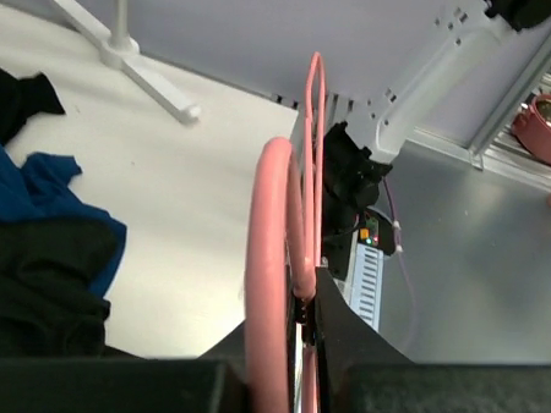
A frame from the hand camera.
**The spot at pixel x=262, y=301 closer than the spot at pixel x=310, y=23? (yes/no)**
Yes

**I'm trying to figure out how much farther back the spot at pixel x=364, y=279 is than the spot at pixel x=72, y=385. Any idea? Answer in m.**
0.58

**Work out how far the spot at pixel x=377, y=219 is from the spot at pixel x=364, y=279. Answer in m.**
0.12

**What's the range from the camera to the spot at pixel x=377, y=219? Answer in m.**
0.70

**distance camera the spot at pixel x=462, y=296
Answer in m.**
0.64

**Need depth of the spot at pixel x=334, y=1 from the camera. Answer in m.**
0.76

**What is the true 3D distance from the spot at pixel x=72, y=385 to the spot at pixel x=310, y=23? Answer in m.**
0.83

